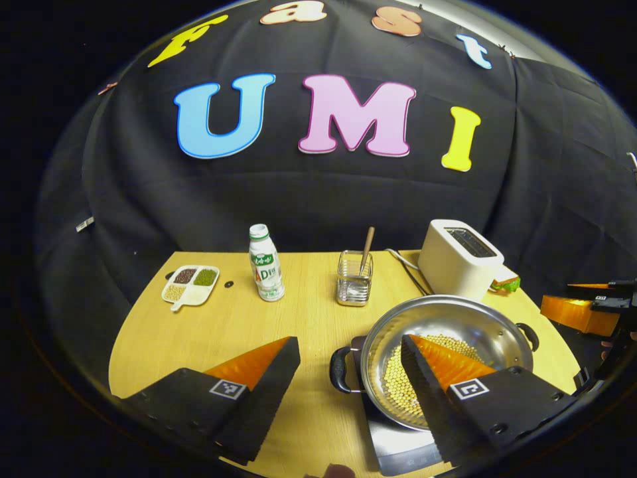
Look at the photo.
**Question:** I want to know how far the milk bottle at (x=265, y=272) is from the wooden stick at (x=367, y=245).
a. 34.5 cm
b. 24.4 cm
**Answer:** b

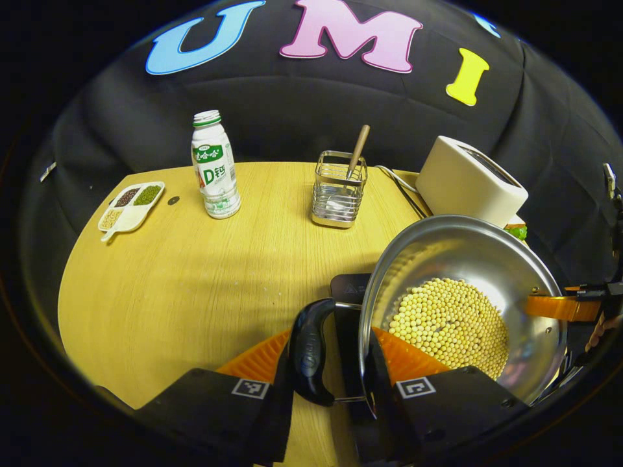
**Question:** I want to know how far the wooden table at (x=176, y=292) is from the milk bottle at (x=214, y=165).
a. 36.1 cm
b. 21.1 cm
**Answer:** b

